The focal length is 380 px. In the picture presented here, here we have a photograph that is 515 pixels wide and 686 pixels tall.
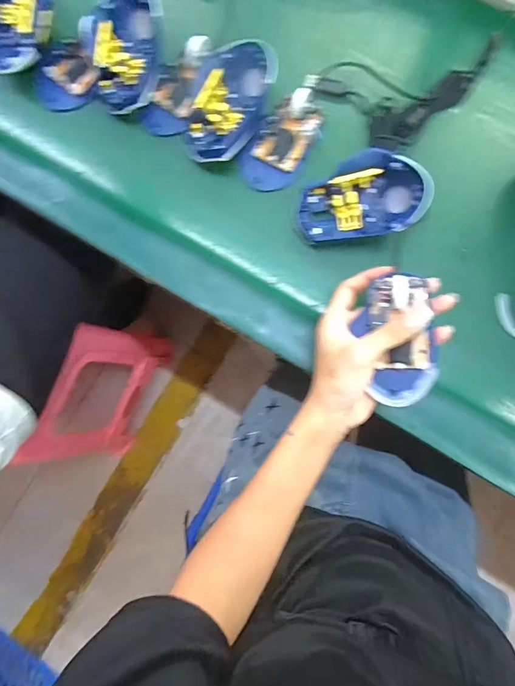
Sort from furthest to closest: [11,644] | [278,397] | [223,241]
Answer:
[11,644]
[278,397]
[223,241]

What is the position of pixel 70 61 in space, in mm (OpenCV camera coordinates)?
(-207, -311, 420)

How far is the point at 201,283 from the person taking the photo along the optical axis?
1.316 feet

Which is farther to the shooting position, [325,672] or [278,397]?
[278,397]

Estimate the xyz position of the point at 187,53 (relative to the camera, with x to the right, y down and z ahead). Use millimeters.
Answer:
(-72, -299, 392)

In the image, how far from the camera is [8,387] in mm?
542

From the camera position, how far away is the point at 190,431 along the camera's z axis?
1.106 meters

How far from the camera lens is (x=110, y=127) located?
0.420m

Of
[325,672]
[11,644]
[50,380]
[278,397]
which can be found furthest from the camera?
[11,644]

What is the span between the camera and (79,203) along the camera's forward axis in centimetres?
41.9

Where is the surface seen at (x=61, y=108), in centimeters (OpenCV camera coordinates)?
(-22.2, -26.5, 43.0)

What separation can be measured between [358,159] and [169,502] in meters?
1.003

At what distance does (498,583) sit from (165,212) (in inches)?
53.32

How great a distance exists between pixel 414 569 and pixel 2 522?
1.186 meters

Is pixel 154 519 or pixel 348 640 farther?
pixel 154 519

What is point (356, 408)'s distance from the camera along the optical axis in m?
0.336

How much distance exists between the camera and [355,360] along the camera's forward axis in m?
0.314

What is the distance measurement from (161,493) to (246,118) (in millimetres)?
980

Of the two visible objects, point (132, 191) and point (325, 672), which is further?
point (132, 191)

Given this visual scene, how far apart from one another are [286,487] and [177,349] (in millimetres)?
818

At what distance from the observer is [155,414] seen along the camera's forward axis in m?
1.108

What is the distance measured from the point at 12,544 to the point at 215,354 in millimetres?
829

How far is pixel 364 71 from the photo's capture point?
15.46 inches
